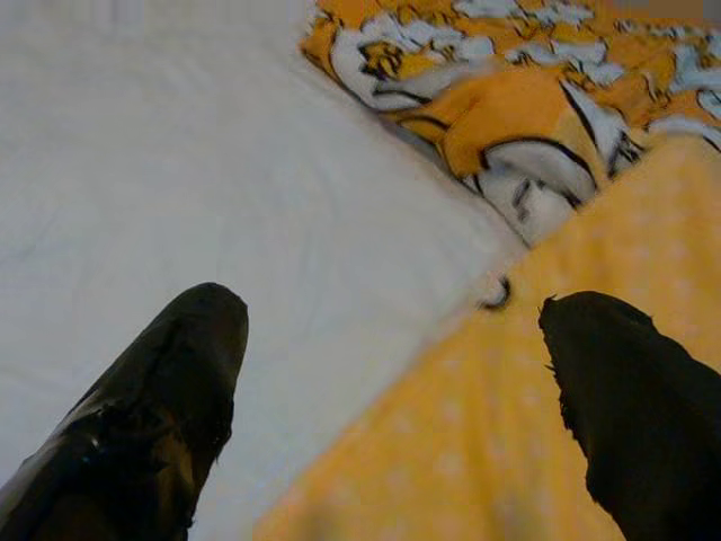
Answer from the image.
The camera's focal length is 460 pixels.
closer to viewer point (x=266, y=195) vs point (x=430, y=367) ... point (x=430, y=367)
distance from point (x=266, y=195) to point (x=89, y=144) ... 16.1 centimeters
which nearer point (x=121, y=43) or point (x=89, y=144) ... point (x=89, y=144)
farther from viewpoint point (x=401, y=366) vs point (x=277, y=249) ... point (x=277, y=249)
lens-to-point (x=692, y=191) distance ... 29.7 centimeters
